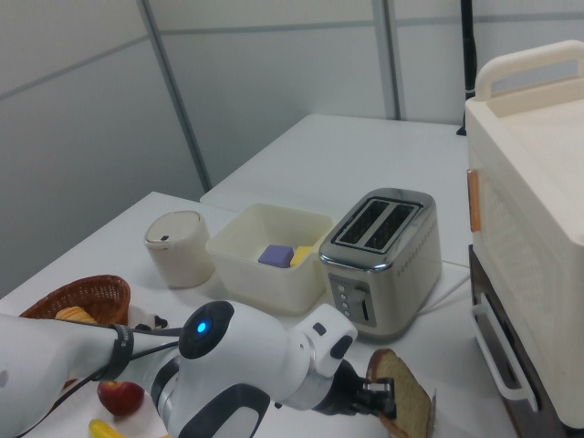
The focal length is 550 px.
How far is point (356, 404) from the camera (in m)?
0.725
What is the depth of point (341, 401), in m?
0.690
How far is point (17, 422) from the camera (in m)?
0.469
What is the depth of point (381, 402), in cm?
76.1
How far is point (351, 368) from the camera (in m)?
0.718
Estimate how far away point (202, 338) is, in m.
0.582
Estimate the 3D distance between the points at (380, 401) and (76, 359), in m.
0.419
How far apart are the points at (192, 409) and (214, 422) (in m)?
0.028
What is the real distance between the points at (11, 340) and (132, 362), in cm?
19.8
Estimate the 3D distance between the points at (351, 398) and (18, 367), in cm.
39.8
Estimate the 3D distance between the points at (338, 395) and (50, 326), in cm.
34.7
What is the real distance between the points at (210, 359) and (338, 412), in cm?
22.0
